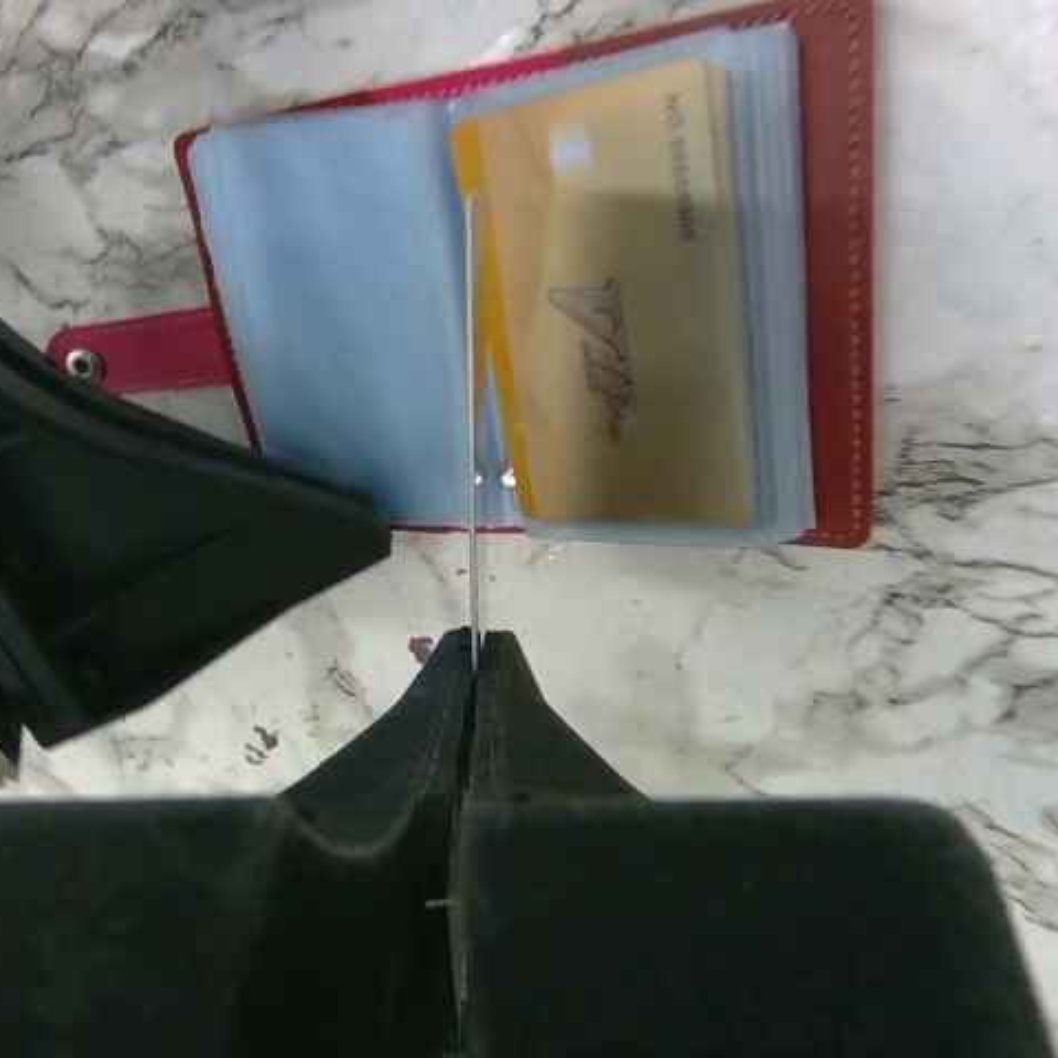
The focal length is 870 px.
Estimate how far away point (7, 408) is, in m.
0.154
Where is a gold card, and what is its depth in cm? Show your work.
Pixel: (613, 265)
Opposite edges: (587, 86), (626, 521)
Size in the image = sqrt((626 - 587)**2 + (521 - 86)**2) = 437 px
True size ~ 8.4 cm
Distance = focal length * true size / size in the image = 870 * 8.4 / 437 = 16.7 cm
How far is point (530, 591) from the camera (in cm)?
22.5
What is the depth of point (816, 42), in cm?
15.0
